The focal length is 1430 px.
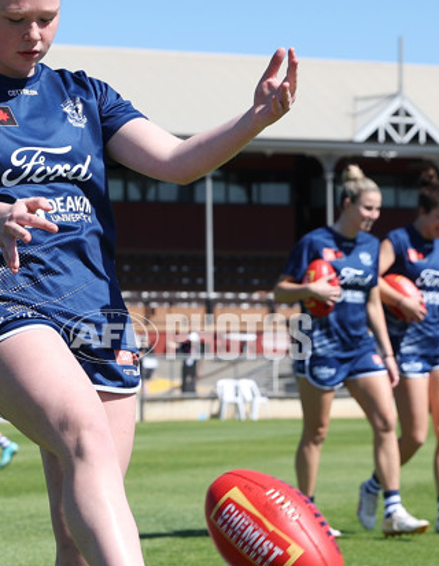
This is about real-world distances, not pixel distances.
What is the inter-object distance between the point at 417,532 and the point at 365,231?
7.33 feet

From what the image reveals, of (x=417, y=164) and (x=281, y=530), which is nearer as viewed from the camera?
(x=281, y=530)

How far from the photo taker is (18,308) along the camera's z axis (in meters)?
3.89

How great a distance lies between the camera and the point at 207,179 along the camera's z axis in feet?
159

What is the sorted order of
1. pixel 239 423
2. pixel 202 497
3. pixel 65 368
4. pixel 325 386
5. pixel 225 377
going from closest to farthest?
pixel 65 368 → pixel 325 386 → pixel 202 497 → pixel 239 423 → pixel 225 377

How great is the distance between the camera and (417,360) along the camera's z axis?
34.1 ft

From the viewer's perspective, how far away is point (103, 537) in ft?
11.6

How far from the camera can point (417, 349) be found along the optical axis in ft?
34.0

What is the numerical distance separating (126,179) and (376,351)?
43.1m

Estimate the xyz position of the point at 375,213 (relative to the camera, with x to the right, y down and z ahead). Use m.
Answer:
(1.07, -0.47, 9.89)

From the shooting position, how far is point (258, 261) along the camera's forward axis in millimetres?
52015

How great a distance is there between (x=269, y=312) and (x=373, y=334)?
35351mm

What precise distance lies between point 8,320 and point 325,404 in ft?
21.1

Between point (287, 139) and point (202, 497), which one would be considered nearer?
point (202, 497)

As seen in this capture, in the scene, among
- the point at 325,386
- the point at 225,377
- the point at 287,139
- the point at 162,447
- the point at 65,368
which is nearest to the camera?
the point at 65,368

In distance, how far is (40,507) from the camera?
41.7 ft

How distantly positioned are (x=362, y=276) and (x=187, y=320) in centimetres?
3422

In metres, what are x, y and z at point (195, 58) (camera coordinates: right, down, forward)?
(-0.90, -8.39, 54.03)

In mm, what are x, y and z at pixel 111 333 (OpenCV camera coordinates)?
(-305, 142, 4050)

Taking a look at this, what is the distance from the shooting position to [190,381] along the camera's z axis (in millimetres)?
38233

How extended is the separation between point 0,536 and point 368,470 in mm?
7640

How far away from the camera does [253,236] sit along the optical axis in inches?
2092

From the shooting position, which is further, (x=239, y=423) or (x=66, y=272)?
(x=239, y=423)
